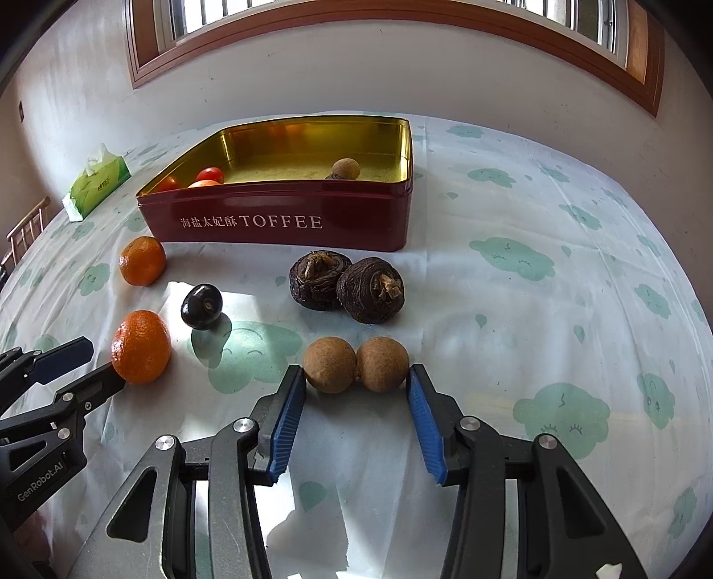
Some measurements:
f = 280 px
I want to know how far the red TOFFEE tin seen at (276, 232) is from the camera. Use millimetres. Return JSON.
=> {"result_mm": 182}
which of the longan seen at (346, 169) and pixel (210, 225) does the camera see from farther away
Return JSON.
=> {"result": "longan seen at (346, 169)"}
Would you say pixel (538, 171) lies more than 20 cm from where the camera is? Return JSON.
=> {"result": true}
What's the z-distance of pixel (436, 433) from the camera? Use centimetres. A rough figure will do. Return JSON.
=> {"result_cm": 7}
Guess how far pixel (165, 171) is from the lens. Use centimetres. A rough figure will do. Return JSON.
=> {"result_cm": 20}
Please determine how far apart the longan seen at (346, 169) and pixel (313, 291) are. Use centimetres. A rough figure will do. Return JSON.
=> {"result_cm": 15}
